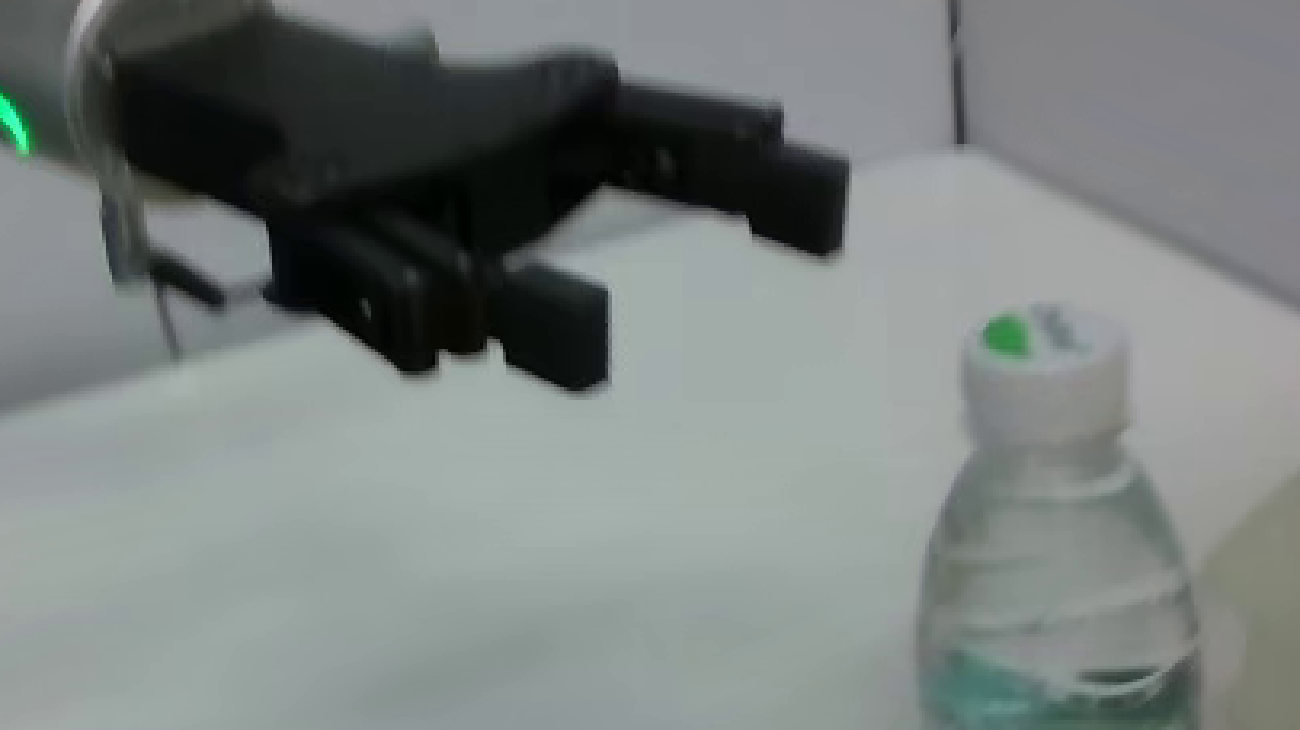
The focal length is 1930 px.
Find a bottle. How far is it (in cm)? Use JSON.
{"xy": [1058, 616], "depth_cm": 40.1}
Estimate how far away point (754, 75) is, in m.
0.926
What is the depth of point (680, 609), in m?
0.648
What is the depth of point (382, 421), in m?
0.809
